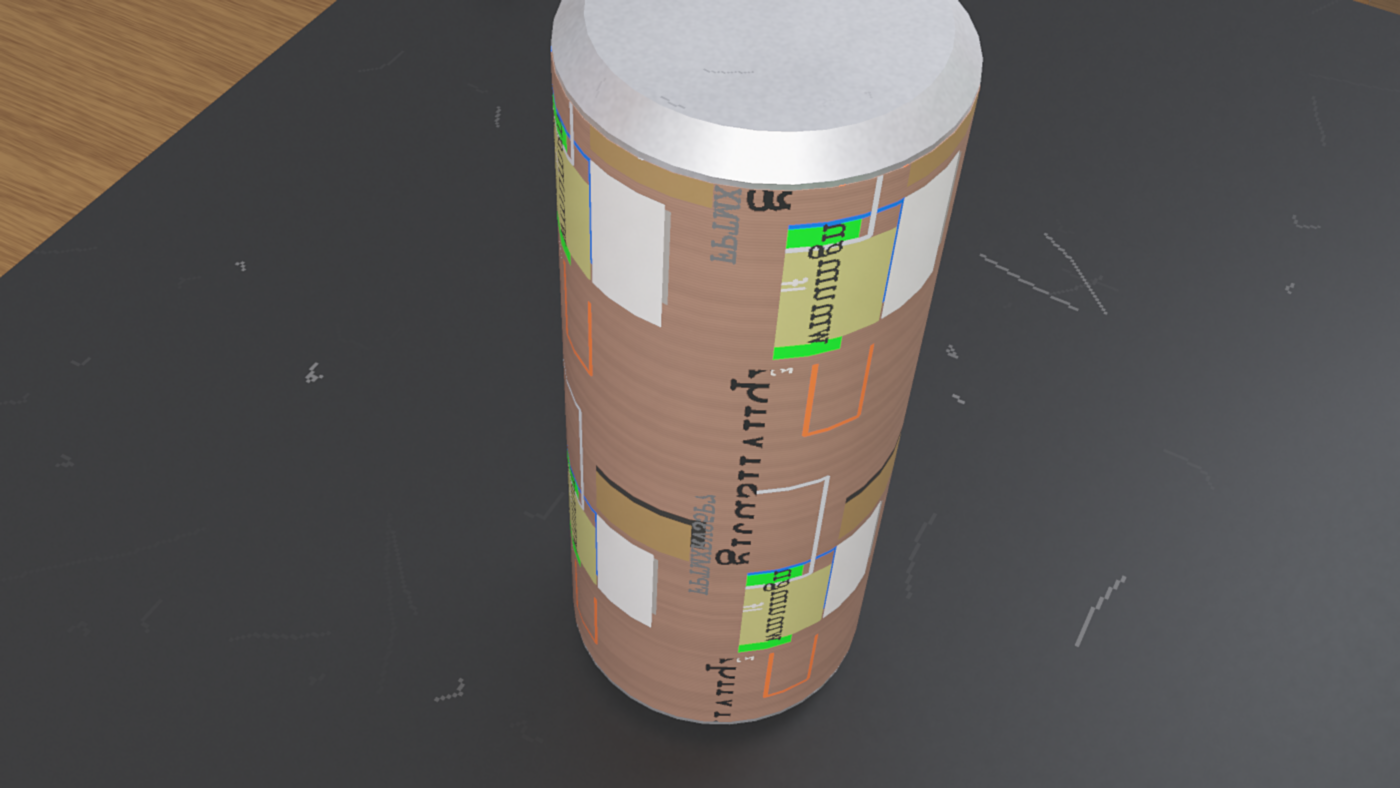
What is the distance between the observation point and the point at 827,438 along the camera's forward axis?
0.680ft

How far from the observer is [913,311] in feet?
0.656

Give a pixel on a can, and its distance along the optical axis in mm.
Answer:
(743, 321), 186 mm

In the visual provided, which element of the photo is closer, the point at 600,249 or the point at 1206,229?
the point at 600,249

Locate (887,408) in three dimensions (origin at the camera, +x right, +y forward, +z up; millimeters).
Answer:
(27, 213, -2)

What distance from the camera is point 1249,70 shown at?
40.0 cm

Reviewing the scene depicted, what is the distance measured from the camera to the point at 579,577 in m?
0.259

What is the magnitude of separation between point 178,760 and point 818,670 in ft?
0.367

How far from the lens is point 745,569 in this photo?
8.95 inches

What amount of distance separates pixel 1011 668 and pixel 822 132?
143mm

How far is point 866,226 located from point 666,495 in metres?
0.058

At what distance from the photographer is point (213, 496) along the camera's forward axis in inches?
11.67

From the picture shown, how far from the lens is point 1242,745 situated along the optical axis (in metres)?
0.271

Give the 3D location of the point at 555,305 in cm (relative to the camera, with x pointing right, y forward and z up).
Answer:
(-3.2, 33.4, 2.0)

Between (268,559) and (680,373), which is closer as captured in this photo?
(680,373)

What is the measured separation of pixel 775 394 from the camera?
0.645 feet

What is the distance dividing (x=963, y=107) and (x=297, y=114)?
0.236m

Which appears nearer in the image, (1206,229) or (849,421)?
(849,421)
